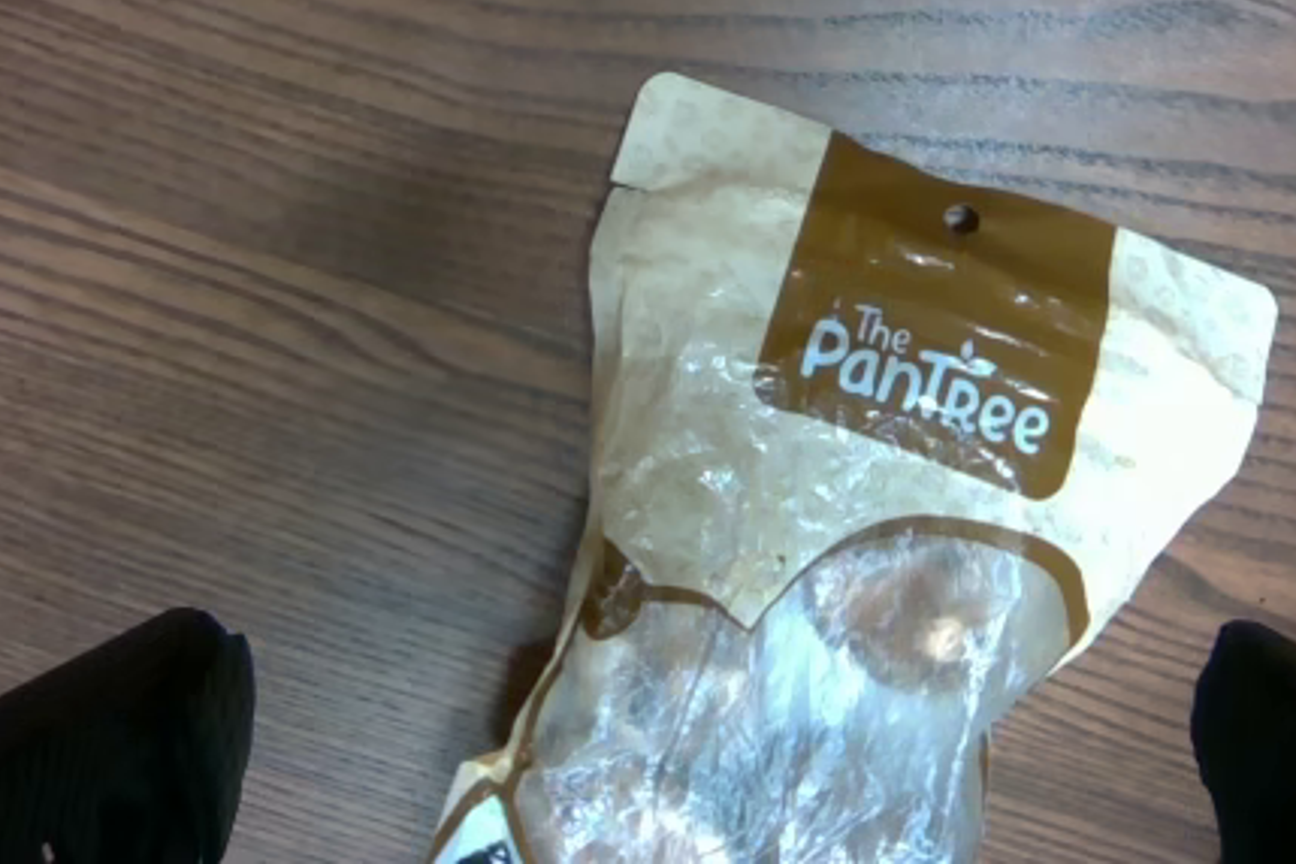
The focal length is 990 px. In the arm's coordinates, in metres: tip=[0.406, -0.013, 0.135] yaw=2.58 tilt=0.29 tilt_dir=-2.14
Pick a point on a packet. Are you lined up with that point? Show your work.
Packet: pixel (931, 379)
Where the gripper would land: (700, 391)
Gap right in the image ≈ 0.049 m
Gap up in the image ≈ 0.003 m
Image right, in the arm's axes = (cos(yaw), sin(yaw)) = (cos(2.58), sin(2.58)) = (-0.846, 0.533)
Image up, in the arm's axes = (-sin(yaw), cos(yaw)) = (-0.533, -0.846)
Move = gap right × image right + gap up × image up = 0.049 × (-0.846, 0.533) + 0.003 × (-0.533, -0.846) = (-0.043, 0.024) m
Target = tip + move = (0.406, -0.013) + (-0.043, 0.024) = (0.363, 0.011) m
Distance to move = √((-0.043)² + 0.024²) = 0.049 m
Lined up (within 0.02 m)? 0.049 ≥ 0.02, so no
